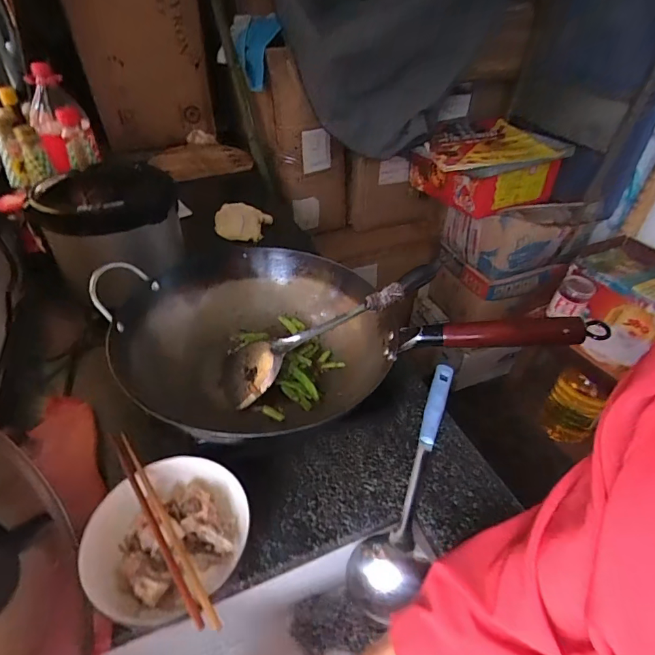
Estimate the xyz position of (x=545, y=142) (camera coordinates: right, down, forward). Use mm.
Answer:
(539, -458, 1041)

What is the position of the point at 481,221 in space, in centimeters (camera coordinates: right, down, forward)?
(41.4, -28.4, 112.8)

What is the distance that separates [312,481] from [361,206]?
103.8 centimetres

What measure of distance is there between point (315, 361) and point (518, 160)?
79.3 centimetres

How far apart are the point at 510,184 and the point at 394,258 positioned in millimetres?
403

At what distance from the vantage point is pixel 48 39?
97.9 cm

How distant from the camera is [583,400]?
1.165 meters

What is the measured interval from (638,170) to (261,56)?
945mm

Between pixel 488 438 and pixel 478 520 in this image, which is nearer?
pixel 478 520

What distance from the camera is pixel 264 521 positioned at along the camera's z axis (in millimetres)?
468

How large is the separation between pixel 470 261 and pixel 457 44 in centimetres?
55.8

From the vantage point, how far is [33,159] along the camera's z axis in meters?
0.720

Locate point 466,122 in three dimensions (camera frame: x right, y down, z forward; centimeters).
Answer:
(39.3, -58.0, 119.2)

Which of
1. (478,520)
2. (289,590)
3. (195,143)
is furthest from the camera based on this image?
(195,143)

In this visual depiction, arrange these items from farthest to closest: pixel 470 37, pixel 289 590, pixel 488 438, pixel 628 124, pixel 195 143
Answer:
pixel 488 438
pixel 195 143
pixel 470 37
pixel 628 124
pixel 289 590

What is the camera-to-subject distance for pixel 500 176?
1.071m

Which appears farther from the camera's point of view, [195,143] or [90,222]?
[195,143]

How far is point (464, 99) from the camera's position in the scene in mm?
1218

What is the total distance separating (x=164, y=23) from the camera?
39.66 inches

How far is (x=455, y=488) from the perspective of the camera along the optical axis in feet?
1.639

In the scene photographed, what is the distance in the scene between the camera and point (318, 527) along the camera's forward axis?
466 millimetres

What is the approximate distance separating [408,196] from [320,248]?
13.70 inches
